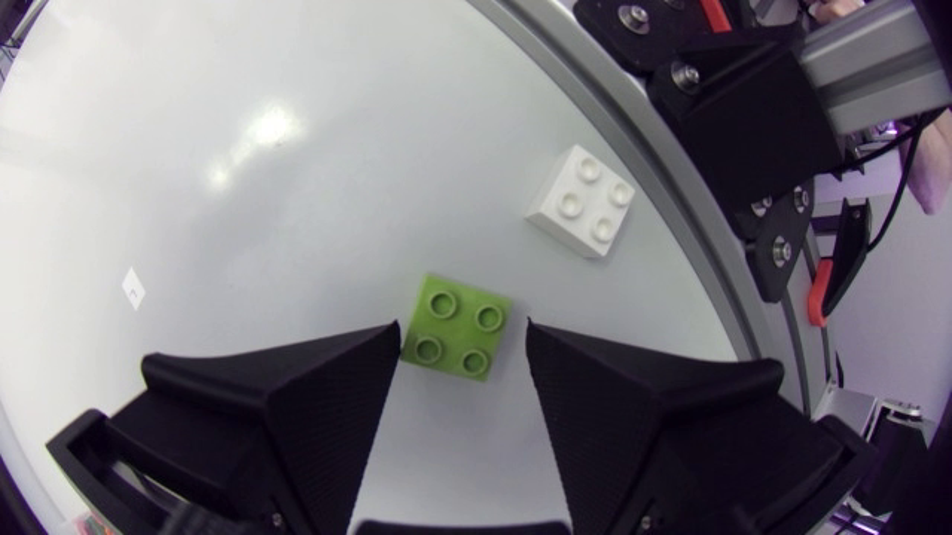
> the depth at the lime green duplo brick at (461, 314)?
It's roughly 11.7 cm from the lens.
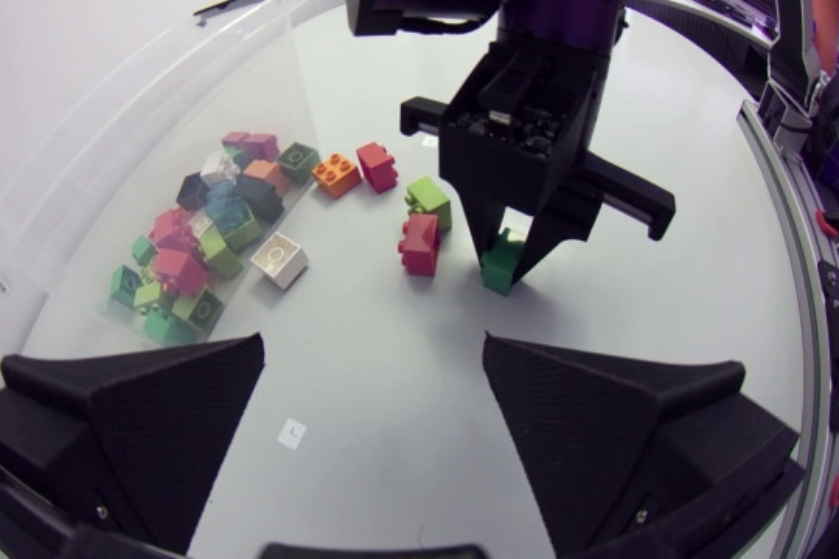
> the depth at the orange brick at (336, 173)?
It's roughly 30.3 cm from the lens.
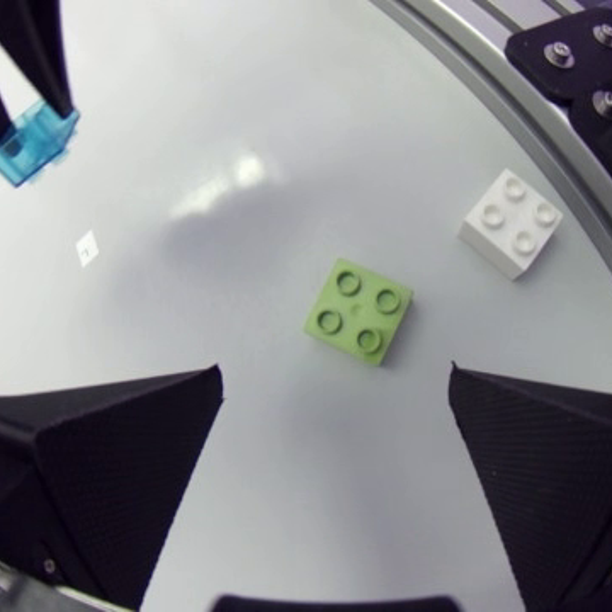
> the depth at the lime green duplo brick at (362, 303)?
It's roughly 14.2 cm from the lens.
